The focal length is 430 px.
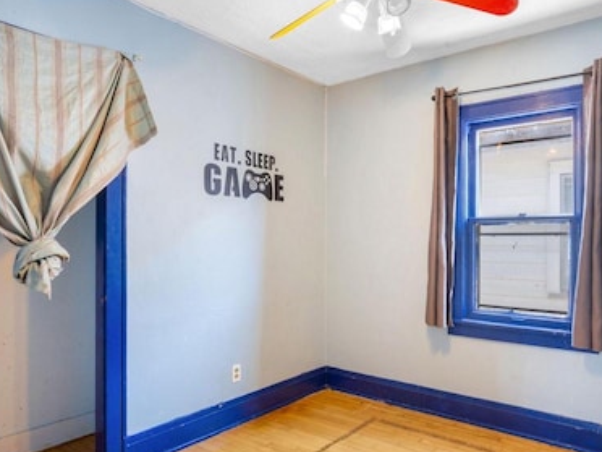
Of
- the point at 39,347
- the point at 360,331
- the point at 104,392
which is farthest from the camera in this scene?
the point at 360,331

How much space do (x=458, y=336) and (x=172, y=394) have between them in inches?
79.3

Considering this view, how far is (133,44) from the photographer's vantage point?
280 cm

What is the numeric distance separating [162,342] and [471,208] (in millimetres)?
2338

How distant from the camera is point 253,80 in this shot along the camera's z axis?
135 inches

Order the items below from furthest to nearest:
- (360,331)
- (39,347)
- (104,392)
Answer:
(360,331) → (39,347) → (104,392)

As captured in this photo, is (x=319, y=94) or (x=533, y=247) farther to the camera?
(x=319, y=94)

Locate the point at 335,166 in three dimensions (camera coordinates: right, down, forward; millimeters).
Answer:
(342, -539, 3939)

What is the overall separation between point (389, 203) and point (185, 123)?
1650 mm

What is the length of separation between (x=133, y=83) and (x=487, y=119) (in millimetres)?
2342

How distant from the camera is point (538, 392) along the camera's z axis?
2683 millimetres

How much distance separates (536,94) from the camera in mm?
2777

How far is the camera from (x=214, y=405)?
308cm

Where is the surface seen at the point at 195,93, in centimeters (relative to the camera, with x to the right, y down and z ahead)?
(-68, -88, 307)

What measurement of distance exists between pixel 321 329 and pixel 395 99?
6.95ft

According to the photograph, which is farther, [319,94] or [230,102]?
[319,94]

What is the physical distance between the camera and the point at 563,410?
257 cm

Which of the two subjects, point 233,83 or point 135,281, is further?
point 233,83

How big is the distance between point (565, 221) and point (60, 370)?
3529 mm

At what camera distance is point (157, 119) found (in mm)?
2869

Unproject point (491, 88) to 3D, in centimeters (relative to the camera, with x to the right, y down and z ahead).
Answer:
(138, -99, 297)

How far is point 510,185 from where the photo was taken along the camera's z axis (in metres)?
3.80

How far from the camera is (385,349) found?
3.51 m
